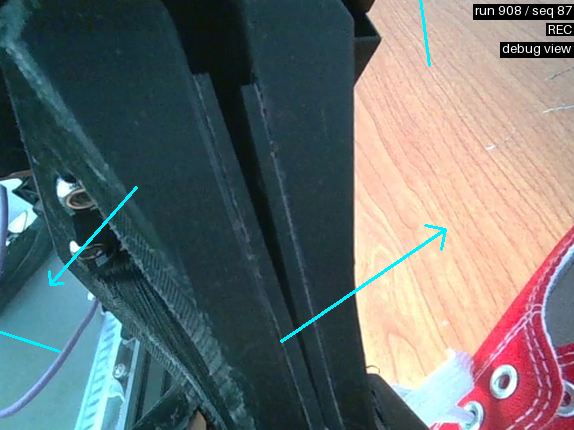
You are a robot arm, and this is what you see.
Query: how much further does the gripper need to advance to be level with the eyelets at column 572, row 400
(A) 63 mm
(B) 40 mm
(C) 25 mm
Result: C
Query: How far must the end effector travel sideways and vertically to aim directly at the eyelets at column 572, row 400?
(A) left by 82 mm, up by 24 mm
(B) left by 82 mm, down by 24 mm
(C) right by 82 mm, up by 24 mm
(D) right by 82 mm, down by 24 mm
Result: D
